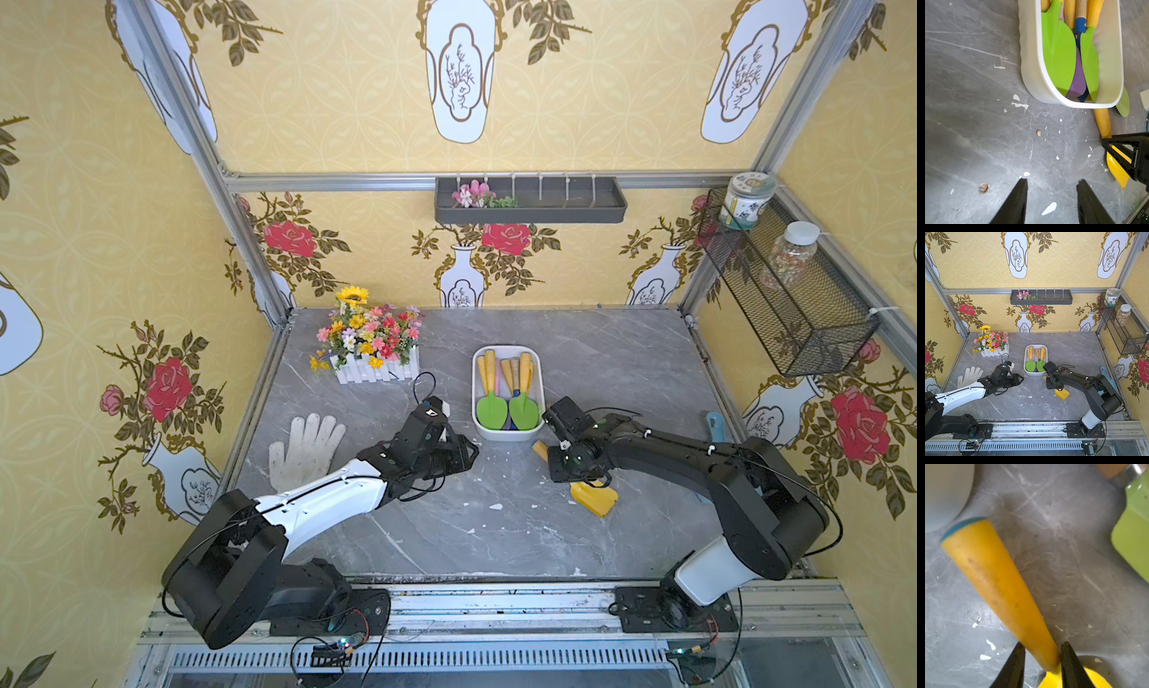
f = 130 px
- How much must you move, and which ways, to put your fingers on the box @ x=1030, y=70 (m)?
= left: 0.020, up: 0.064, forward: 0.078
- Robot, how far forward along the gripper's axis is the shovel @ x=1117, y=171 from your fingertips (m)?
= 0.139
- left/right distance from the fingertips to the shovel @ x=1117, y=171
Measure in m.
= right: 0.152
